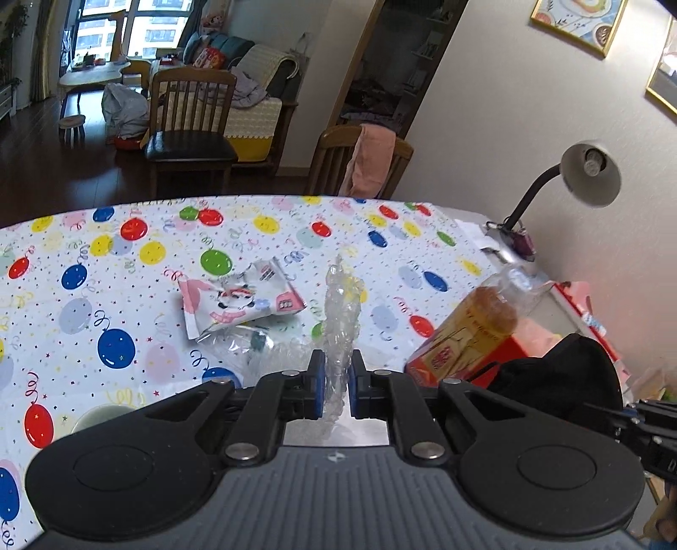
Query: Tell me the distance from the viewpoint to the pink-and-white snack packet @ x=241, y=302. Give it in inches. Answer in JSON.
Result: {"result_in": 12.7}
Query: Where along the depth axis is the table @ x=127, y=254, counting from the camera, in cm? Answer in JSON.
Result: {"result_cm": 36.0}
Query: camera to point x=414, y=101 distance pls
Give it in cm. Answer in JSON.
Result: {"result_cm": 276.0}
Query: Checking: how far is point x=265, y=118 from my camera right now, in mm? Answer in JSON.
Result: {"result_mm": 1665}
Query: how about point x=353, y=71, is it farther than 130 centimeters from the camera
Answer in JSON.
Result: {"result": true}
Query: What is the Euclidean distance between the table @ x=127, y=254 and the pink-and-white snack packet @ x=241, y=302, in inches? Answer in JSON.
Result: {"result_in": 7.6}
